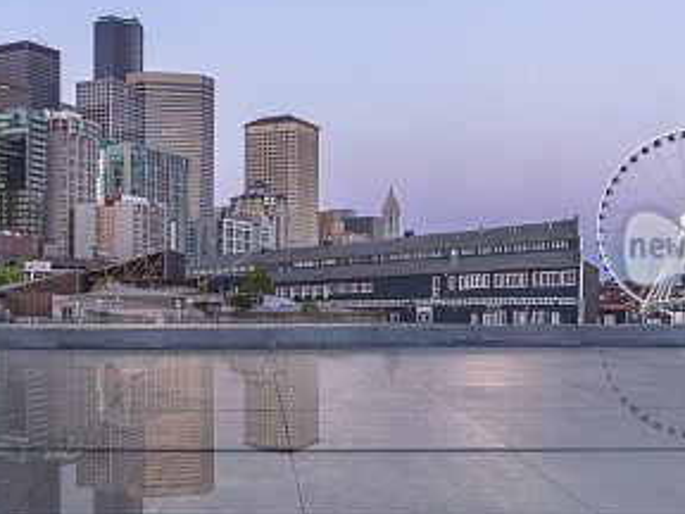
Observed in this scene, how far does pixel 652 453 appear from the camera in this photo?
12.0m

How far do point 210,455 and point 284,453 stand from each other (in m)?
0.92

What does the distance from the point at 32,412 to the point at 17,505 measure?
19.9 ft

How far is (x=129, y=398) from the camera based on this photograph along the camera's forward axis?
641 inches

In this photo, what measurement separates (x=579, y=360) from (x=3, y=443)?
65.1 ft

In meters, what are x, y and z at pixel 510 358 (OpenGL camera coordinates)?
(4.75, -3.01, -28.26)

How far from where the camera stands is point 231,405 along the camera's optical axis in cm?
1558

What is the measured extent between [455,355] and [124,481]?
66.3 ft

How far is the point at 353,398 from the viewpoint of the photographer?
17142mm

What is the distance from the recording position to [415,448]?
11.8 metres

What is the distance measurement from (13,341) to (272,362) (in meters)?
9.57

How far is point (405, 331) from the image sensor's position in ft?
109

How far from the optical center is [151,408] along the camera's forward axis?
593 inches

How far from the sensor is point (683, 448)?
12.4 metres

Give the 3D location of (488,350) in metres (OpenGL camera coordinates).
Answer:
(4.59, -3.11, -31.30)

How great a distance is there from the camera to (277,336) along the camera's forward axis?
31.6 m

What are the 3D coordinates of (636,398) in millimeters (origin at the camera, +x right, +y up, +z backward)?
(5194, -2592, -17822)
